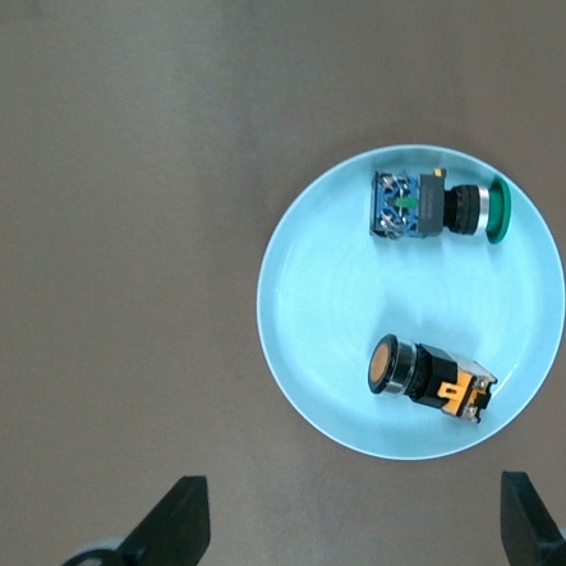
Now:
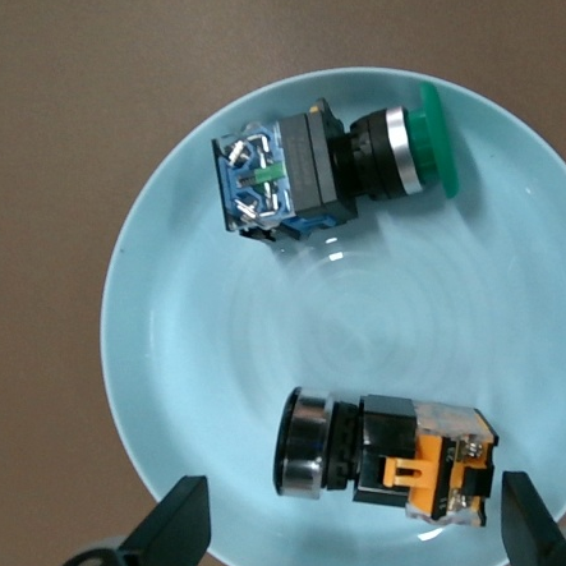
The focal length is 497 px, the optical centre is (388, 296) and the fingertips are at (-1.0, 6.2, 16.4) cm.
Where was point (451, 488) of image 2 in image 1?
[468, 402]
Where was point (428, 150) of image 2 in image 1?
[496, 217]
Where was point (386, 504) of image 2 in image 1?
[431, 405]
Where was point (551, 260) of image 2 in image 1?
[528, 288]
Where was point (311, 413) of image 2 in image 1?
[406, 353]
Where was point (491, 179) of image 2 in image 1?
[511, 236]
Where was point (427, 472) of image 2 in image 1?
[460, 392]
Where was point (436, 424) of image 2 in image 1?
[467, 368]
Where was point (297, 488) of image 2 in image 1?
[389, 391]
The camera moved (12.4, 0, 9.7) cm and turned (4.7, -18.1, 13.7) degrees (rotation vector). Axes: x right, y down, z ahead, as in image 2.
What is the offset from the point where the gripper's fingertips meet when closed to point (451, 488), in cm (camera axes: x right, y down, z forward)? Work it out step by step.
In image 1: (468, 402)
Lens distortion: small
With the camera's turn undone = (468, 402) rotated by (-4.7, 18.1, -13.7) degrees = (679, 415)
Shift in x = 679 − 451 = 228 px
Pixels from centre = 679 − 388 = 291 px
Depth = (focal length × move right − pixels from centre × move ahead) ÷ shift = (497 × 12.4 − 291 × 9.7) ÷ 228 = (6162.8 − 2822.7) ÷ 228 = 3340.1 ÷ 228 = 14.6 cm
Right of the camera = (x − centre x) × depth ÷ focal length = (451 − 388) × 14.6 ÷ 497 = 1.9 cm
Down from the camera = (y − centre y) × depth ÷ focal length = (488 − 296) × 14.6 ÷ 497 = 5.6 cm
From the fingertips = (right, down, depth) − fingertips = (1.9, 5.6, 14.6) − (-1.0, 6.2, 16.4) = (2.9, -0.6, -1.8) cm
Between the fingers? maybe
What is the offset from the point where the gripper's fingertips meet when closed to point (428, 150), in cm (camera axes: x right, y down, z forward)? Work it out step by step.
In image 1: (496, 217)
Lens distortion: small
With the camera's turn undone = (496, 217) rotated by (-4.7, 18.1, -13.7) degrees = (654, 205)
Shift in x = 654 − 428 = 226 px
Pixels from centre = 654 − 388 = 266 px
Depth = (focal length × move right − pixels from centre × move ahead) ÷ shift = (497 × 12.4 − 266 × 9.7) ÷ 226 = (6162.8 − 2580.2) ÷ 226 = 3582.6 ÷ 226 = 15.9 cm
Right of the camera = (x − centre x) × depth ÷ focal length = (428 − 388) × 15.9 ÷ 497 = 1.3 cm
Down from the camera = (y − centre y) × depth ÷ focal length = (150 − 296) × 15.9 ÷ 497 = -4.7 cm
From the fingertips = (right, down, depth) − fingertips = (1.3, -4.7, 15.9) − (-1.0, 6.2, 16.4) = (2.3, -10.9, -0.5) cm
Between the fingers? no
